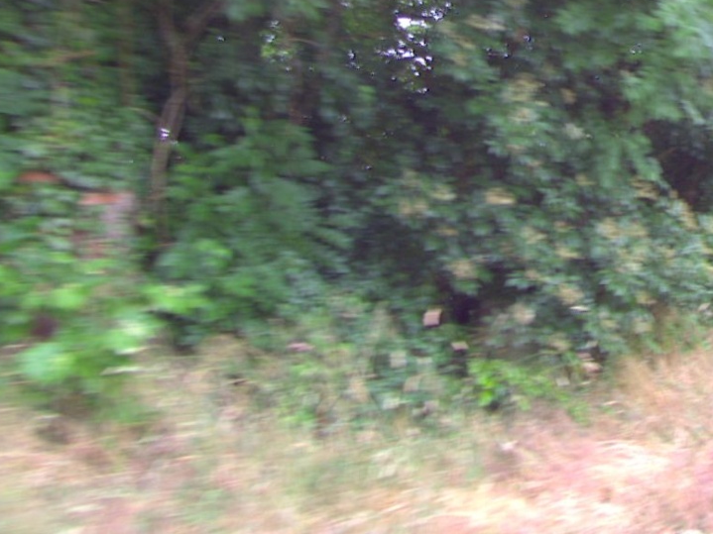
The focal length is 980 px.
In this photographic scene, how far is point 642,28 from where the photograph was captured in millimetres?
4480

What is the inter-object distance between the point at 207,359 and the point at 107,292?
55 cm

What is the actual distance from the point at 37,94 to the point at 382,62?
1.62m

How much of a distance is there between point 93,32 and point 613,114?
375 cm

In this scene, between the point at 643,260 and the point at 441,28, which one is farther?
the point at 643,260

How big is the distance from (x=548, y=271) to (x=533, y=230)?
26 centimetres

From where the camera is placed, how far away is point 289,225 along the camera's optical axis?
16.1 ft

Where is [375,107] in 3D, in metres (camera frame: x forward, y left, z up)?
(5.11, -0.11, 0.79)

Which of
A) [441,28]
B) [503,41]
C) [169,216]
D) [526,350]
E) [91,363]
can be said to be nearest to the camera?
[91,363]

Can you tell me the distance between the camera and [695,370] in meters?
6.44

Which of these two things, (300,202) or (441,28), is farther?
(300,202)

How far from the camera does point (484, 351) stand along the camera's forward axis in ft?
18.6

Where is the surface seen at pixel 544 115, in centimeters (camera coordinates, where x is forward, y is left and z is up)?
(497, -97, 75)

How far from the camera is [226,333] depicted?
469 centimetres

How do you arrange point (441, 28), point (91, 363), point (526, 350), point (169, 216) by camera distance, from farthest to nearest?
1. point (526, 350)
2. point (169, 216)
3. point (441, 28)
4. point (91, 363)

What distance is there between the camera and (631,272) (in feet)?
16.3

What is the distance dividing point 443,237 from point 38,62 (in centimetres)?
203

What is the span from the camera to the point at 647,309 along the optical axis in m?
5.41

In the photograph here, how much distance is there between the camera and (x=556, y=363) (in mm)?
5699

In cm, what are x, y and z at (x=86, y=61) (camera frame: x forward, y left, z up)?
(461, 117, 88)

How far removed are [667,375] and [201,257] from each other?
10.6ft

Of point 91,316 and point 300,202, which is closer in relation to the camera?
point 91,316

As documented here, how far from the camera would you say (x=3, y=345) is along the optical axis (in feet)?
13.8
